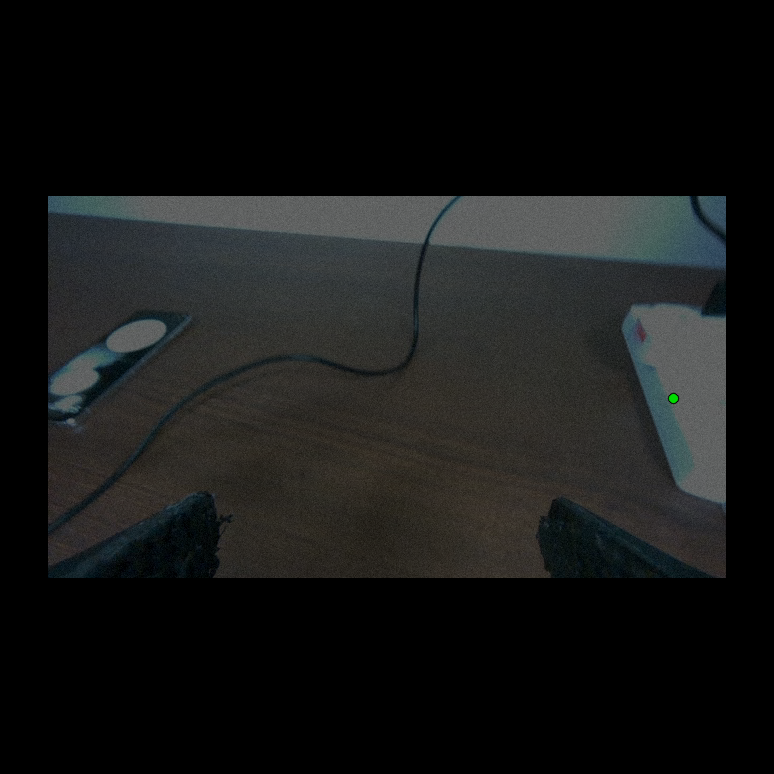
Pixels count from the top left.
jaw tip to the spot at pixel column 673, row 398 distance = 10 in
